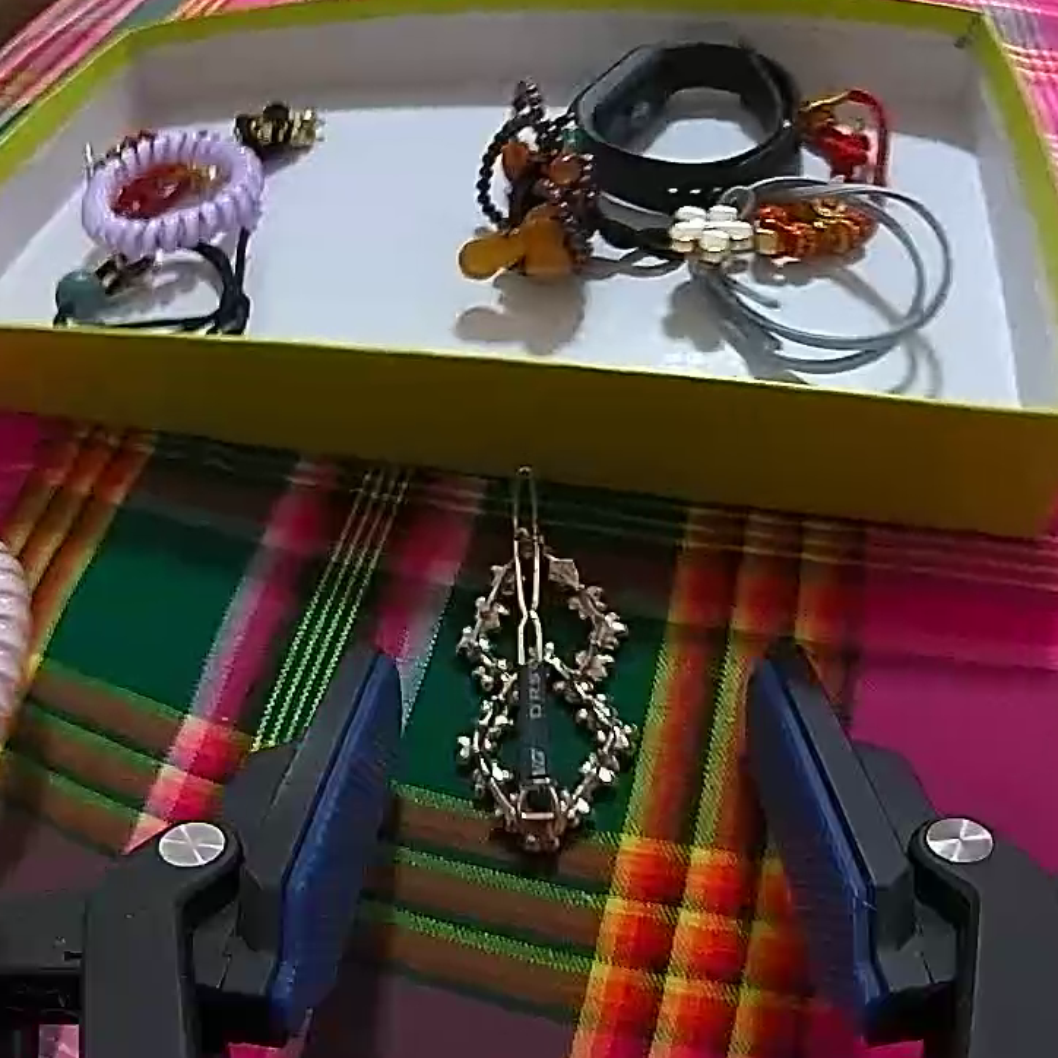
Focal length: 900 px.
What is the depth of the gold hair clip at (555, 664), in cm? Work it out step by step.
Real span: about 2.4 cm
Edges: (465, 664), (614, 664)
Span in pixels = 614 - 465 = 149 px
Distance from the camera = focal length * real span / span in pixels = 900 * 2.4 / 149 = 14.5 cm
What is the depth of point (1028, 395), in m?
0.16
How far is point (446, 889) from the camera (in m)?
0.12
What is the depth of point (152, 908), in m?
0.07
